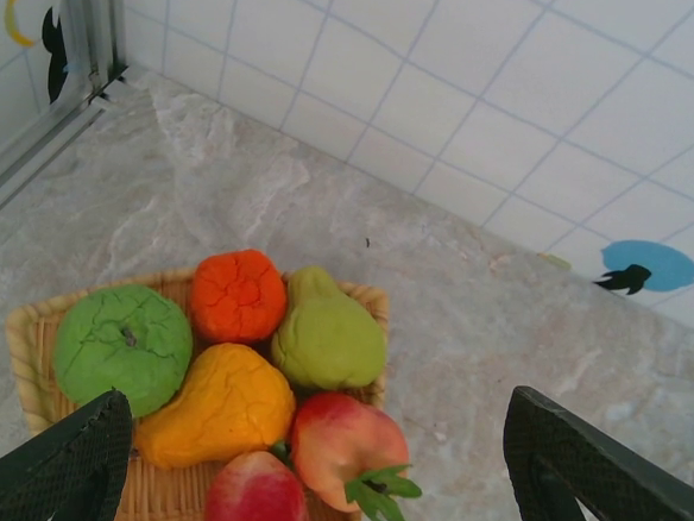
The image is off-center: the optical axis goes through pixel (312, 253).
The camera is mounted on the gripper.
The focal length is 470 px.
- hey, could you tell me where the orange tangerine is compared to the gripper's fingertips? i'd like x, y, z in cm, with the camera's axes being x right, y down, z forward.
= [-4.4, -0.8, 18.1]
